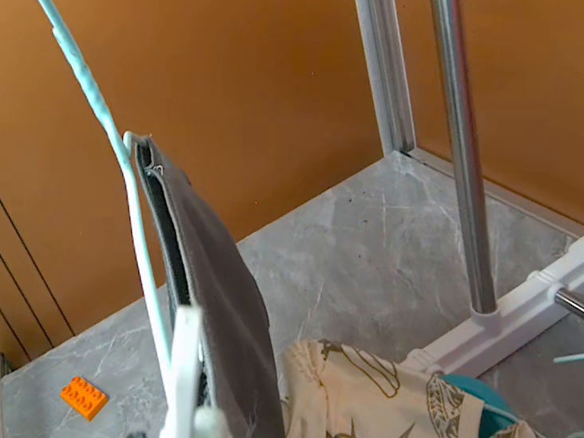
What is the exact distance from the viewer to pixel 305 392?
470 millimetres

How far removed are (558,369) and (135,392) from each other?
0.456 m

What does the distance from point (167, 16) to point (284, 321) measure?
40.5 cm

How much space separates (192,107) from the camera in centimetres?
76.1

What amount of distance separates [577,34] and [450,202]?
10.47 inches

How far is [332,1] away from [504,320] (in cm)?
47.8

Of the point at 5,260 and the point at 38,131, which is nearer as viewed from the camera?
the point at 38,131

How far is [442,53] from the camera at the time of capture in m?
0.440

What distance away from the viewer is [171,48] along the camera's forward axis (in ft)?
2.331

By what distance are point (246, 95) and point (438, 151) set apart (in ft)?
1.108

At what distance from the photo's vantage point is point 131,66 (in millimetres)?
692

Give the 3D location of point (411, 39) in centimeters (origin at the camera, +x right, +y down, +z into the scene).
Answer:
(17.5, -26.1, 84.6)

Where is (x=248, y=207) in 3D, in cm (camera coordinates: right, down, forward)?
(-7.9, -2.1, 88.0)

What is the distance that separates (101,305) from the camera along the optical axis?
2.704 feet

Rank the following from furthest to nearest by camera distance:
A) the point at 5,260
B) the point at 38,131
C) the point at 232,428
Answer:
the point at 5,260 > the point at 38,131 > the point at 232,428

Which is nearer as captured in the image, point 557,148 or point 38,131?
point 38,131

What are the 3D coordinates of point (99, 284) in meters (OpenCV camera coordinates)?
(-0.302, 0.092, 0.806)

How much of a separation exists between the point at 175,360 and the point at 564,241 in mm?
708

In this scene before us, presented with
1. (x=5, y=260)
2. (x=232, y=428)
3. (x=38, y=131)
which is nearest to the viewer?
(x=232, y=428)

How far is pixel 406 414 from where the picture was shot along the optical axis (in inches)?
17.73

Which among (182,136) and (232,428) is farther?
(182,136)

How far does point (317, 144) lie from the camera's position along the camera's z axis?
90.3cm

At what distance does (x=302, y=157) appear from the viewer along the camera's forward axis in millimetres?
896
